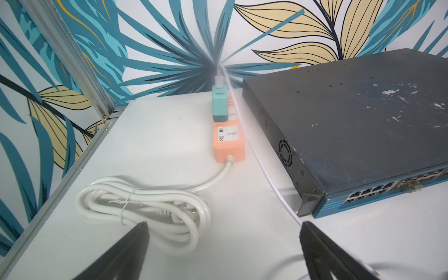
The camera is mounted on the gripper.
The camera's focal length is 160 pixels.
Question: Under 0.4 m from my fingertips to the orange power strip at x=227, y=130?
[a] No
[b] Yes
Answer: b

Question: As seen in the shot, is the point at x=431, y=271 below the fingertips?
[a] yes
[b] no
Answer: a

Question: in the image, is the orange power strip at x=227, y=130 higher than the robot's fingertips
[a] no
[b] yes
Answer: b

